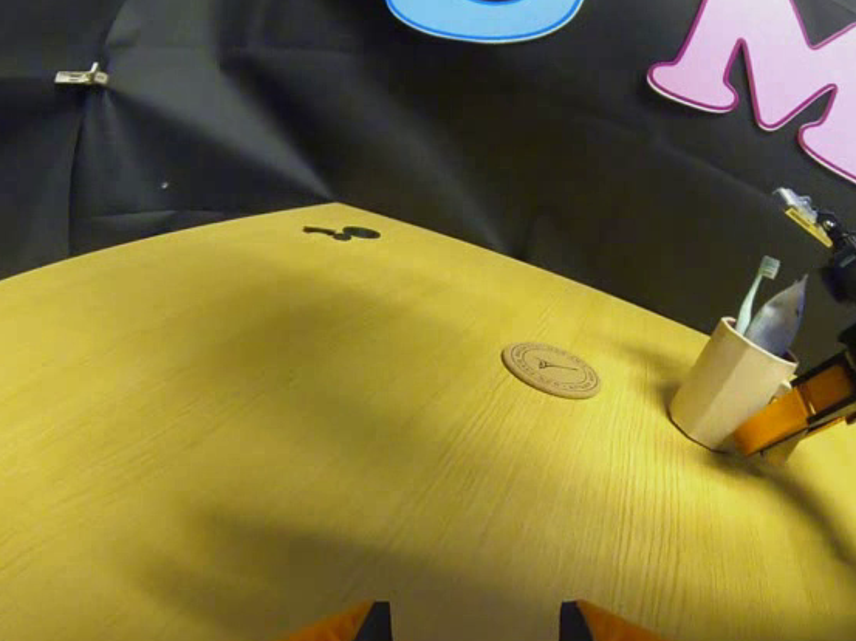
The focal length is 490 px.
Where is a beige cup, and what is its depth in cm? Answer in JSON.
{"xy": [739, 377], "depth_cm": 34.6}
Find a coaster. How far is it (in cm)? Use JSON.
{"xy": [545, 366], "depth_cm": 43.6}
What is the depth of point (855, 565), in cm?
28.6
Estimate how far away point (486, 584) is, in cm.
21.3
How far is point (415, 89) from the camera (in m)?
0.59
